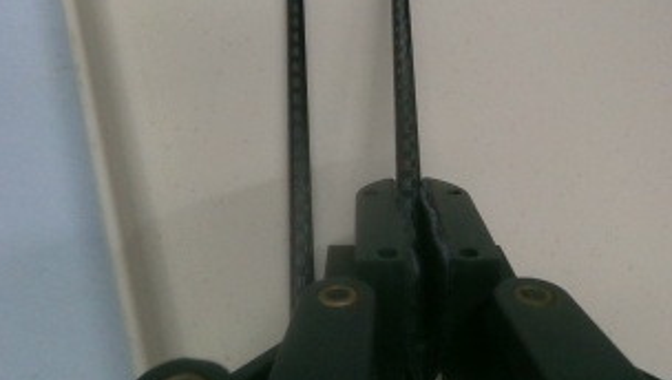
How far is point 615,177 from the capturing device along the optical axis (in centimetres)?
14.7

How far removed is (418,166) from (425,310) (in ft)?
0.143

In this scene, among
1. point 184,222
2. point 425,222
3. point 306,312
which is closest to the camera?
point 306,312

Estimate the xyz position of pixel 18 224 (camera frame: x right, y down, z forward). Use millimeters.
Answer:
(-69, 7, 108)

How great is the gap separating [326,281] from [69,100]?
0.280 feet

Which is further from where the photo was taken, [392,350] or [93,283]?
[93,283]

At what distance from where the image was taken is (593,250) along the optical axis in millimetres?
136

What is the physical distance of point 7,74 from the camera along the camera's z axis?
4.67 inches

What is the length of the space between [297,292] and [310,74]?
6.1 cm

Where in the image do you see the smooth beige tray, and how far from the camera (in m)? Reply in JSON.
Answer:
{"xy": [613, 91], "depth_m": 0.159}

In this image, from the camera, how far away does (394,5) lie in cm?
14.8

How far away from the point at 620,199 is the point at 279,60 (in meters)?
0.111

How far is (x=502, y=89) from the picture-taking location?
148mm

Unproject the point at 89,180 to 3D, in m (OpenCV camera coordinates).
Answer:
(-0.057, -0.002, 0.114)

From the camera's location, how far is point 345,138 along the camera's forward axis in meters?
0.130

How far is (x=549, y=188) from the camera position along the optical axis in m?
0.140

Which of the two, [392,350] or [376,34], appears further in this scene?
[376,34]

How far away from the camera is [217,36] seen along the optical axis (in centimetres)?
13.2
